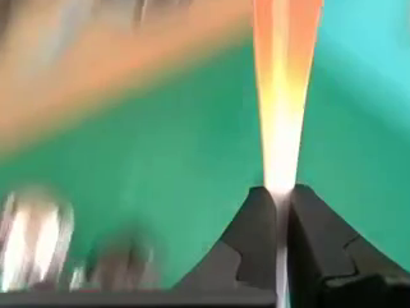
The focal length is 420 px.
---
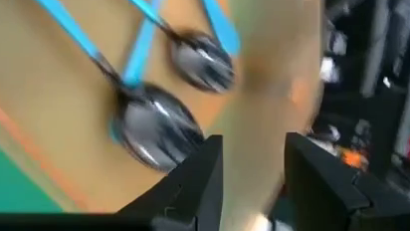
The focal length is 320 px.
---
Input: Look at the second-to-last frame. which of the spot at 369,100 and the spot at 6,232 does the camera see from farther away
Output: The spot at 369,100
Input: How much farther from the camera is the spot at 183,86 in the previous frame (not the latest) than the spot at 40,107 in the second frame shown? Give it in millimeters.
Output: 162 mm
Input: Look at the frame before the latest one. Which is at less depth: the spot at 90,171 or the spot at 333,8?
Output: The spot at 90,171
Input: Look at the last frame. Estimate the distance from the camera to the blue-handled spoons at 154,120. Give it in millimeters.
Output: 166 mm
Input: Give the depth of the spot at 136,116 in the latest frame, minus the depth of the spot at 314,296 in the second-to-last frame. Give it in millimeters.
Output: 95 mm
